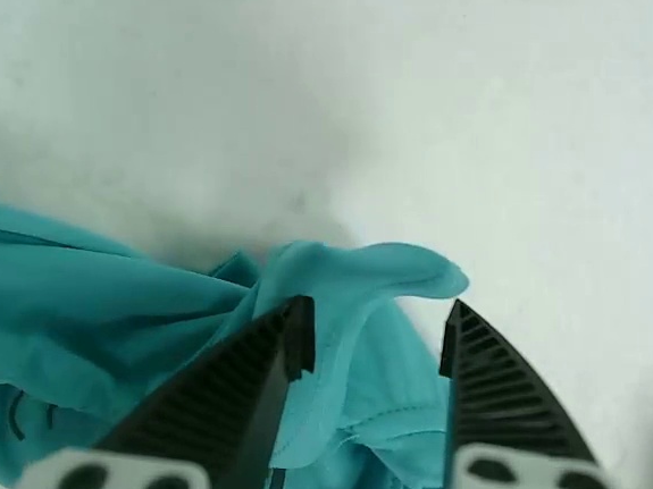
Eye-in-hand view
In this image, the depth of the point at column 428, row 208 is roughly 0.20 m.
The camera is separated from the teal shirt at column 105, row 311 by 0.17 m.
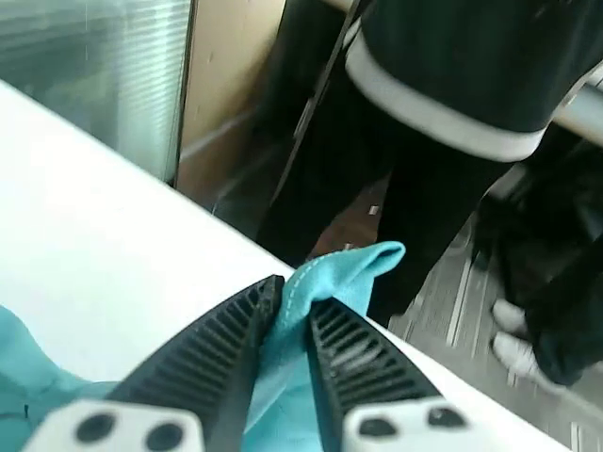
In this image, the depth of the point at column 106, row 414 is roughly 0.07 m.
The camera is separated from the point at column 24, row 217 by 0.42 m.
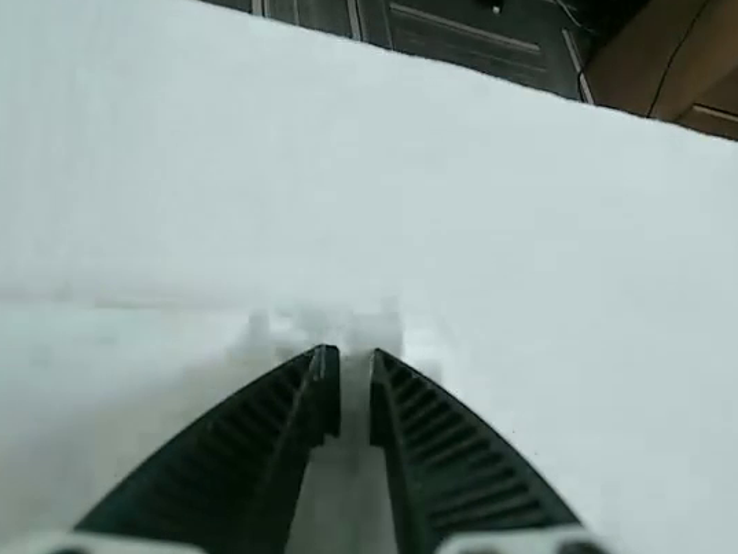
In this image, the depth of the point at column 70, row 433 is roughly 0.16 m.
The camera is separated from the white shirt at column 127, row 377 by 0.17 m.
